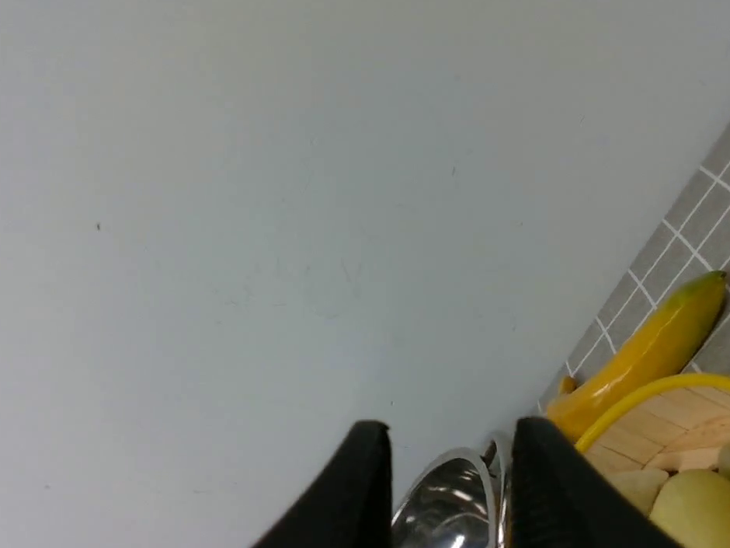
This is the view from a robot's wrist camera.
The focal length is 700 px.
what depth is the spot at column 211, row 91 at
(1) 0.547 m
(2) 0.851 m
1
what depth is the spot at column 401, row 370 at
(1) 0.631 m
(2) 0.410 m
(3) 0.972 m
1
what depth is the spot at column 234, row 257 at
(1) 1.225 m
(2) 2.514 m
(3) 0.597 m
3
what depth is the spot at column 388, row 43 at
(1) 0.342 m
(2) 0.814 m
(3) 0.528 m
3
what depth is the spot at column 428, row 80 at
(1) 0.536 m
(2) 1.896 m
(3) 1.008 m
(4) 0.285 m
1
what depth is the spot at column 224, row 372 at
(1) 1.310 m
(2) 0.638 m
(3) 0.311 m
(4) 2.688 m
2
